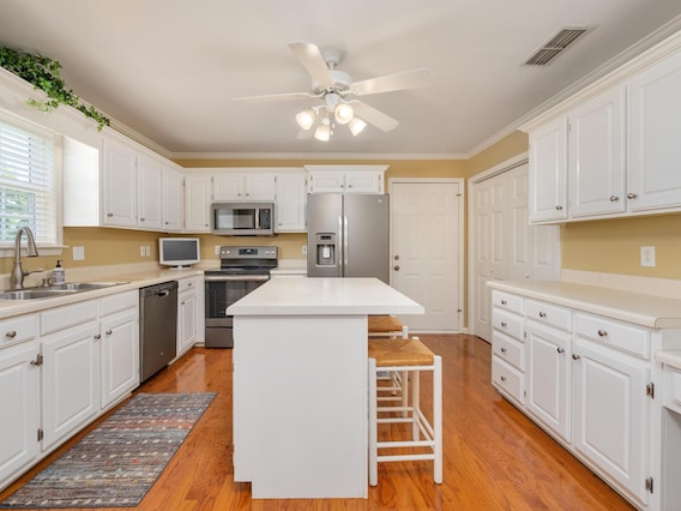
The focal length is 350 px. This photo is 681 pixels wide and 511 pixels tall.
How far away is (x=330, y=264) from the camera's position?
419 centimetres

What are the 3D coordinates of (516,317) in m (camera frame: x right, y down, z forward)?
(1.24, 0.44, 2.50)

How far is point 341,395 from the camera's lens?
1.66 m

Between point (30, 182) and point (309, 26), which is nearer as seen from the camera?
point (309, 26)

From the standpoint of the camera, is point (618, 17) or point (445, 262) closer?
point (618, 17)

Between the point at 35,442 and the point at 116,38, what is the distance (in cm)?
234

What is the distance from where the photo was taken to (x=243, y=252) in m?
4.59

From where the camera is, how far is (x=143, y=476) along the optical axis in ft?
5.85

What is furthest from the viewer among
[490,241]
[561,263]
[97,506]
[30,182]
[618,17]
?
[490,241]

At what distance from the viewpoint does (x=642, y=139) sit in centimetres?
185

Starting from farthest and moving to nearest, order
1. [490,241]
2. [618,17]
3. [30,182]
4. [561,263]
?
1. [490,241]
2. [561,263]
3. [30,182]
4. [618,17]

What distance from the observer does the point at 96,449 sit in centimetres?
200

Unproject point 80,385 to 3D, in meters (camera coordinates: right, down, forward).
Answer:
(-1.61, 0.80, 2.10)

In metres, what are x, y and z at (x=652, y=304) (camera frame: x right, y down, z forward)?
(1.55, 0.24, 1.78)

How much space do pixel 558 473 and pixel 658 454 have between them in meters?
0.56

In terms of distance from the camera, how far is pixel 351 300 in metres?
1.74

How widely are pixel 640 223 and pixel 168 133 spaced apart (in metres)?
4.35

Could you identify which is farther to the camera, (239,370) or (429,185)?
(429,185)

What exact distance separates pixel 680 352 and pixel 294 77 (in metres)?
2.71

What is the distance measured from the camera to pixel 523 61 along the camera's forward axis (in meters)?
2.47

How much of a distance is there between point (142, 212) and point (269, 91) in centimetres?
176

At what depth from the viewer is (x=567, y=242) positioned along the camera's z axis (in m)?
2.94

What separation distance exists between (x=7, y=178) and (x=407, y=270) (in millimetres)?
4133
